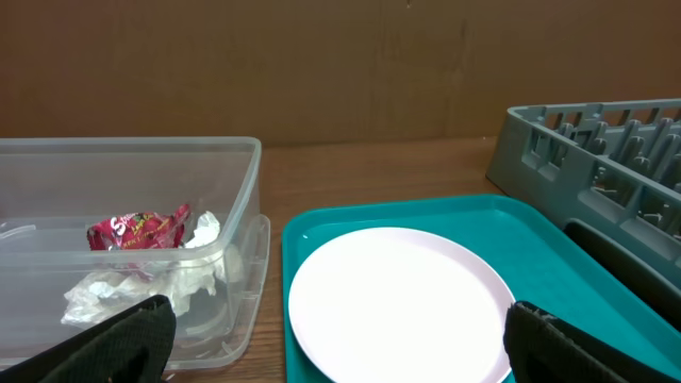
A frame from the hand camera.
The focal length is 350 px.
Of the surface at (42, 186) and the surface at (425, 172), the camera is farther from the surface at (425, 172).
In camera coordinates, the surface at (298, 305) has a depth of twenty-eight centimetres.
The depth at the surface at (250, 150) is thirty-five centimetres.
The vector from the surface at (42, 186) to the surface at (425, 172) has a length of forty-eight centimetres.
